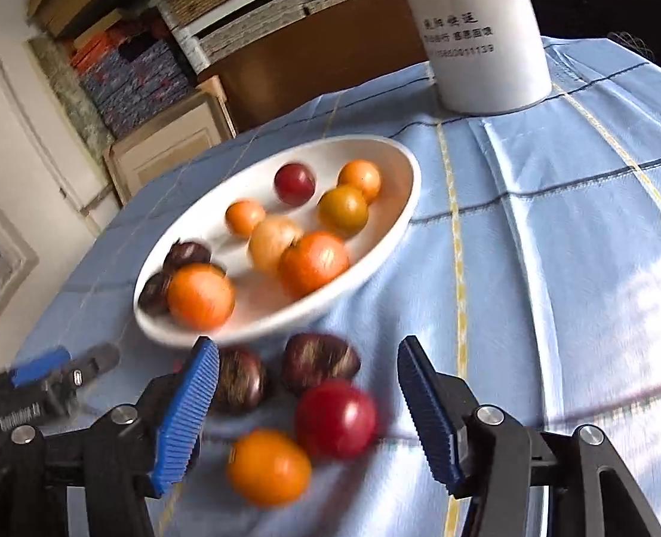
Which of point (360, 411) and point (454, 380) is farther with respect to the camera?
point (360, 411)

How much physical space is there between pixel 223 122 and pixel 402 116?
943 mm

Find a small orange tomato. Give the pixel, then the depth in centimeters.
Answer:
(268, 468), 14.1 centimeters

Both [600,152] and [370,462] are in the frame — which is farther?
[600,152]

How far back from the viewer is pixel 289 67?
3.553 feet

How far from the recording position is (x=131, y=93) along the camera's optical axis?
1274 mm

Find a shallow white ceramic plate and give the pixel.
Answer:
(385, 226)

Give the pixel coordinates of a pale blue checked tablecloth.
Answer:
(606, 261)

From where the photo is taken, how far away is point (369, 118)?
1.503ft

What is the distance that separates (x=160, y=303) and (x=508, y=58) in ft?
1.269

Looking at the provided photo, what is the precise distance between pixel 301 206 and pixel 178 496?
26.3 centimetres

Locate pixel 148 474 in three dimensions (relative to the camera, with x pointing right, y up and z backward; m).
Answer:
(-0.037, -0.043, -0.061)

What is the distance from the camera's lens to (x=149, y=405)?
81mm

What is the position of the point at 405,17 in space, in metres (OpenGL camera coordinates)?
(0.242, 0.765, -0.922)

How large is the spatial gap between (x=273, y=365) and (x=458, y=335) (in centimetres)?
11.2

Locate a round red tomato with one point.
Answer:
[335, 418]

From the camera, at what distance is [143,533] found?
0.045m

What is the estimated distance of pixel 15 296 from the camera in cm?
96.8

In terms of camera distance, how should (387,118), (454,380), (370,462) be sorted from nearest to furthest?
(454,380) → (370,462) → (387,118)

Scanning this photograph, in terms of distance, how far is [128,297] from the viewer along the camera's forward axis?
1.232ft

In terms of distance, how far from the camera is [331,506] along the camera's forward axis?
14.3cm

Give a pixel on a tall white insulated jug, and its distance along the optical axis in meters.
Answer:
(480, 17), 0.270 meters
